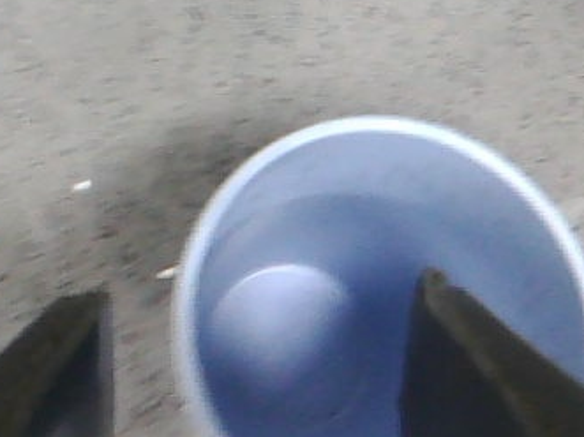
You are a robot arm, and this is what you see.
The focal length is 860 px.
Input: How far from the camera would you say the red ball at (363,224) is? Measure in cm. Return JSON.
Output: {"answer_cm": null}
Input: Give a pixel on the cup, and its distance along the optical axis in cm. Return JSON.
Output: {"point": [362, 291], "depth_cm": 24.5}
